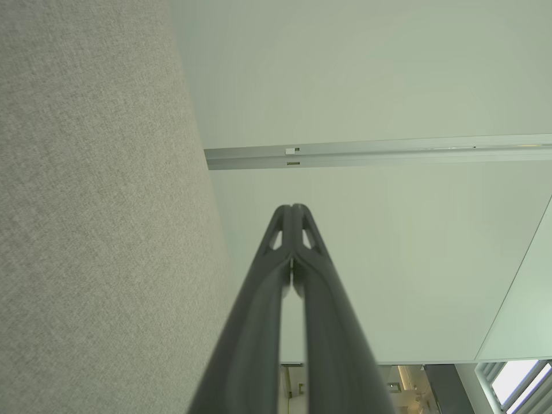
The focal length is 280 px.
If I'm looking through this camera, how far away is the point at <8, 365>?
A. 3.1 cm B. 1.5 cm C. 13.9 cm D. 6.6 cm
C
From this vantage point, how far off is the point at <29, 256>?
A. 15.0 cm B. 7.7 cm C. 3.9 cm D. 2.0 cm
A
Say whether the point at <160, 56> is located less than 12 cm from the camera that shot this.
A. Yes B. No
B
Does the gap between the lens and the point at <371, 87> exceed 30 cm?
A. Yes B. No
A
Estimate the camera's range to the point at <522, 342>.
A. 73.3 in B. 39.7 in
B
